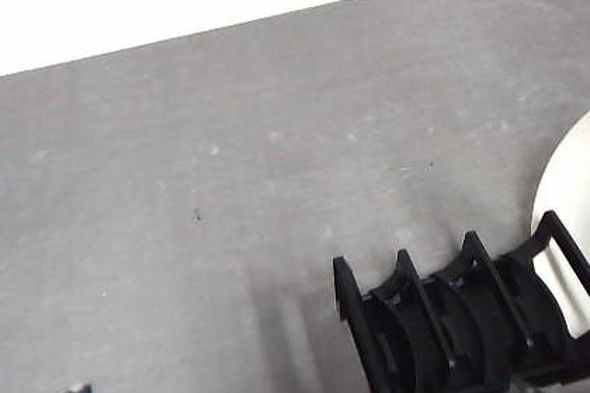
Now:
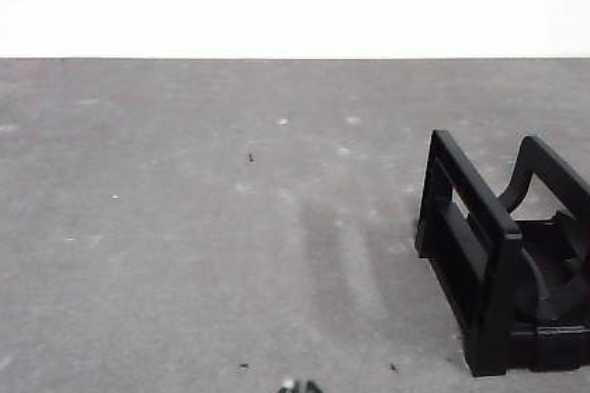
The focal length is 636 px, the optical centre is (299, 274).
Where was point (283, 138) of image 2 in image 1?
[219, 178]
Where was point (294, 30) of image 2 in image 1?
[201, 4]
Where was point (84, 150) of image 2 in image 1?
[62, 235]
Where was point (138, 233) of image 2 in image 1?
[134, 336]
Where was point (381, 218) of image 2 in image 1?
[310, 279]
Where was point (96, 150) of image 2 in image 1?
[71, 233]
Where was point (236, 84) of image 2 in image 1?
[163, 94]
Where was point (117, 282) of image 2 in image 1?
out of view
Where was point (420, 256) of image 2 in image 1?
[341, 319]
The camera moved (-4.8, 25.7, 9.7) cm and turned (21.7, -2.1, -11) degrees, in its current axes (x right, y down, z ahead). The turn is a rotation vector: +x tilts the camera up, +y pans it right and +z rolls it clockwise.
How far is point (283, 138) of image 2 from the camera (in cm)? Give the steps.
Same point in image 1: (219, 178)
Lens distortion: small
With the camera's turn undone = (219, 178) rotated by (-21.7, 2.1, 11) degrees = (238, 409)
Disparity in y = 409 - 138 = 271 px
Pixels from centre = 409 - 274 = 135 px
Depth = (focal length · move down - pixels from centre · move ahead) / disparity = (636 · 25.7 - 135 · 9.7) / 271 = (16345.2 - 1309.5) / 271 = 15035.7 / 271 = 55.5 cm
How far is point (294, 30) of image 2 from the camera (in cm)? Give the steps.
Same point in image 1: (201, 4)
Lens distortion: small
With the camera's turn undone = (201, 4) rotated by (-21.7, 2.1, 11) degrees = (259, 249)
Disparity in y = 249 - 30 = 219 px
Pixels from centre = 249 - 274 = -25 px
Depth = (focal length · move down - pixels from centre · move ahead) / disparity = (636 · 25.7 - (-25) · 9.7) / 219 = (16345.2 - (-242.5)) / 219 = 16587.7 / 219 = 75.7 cm
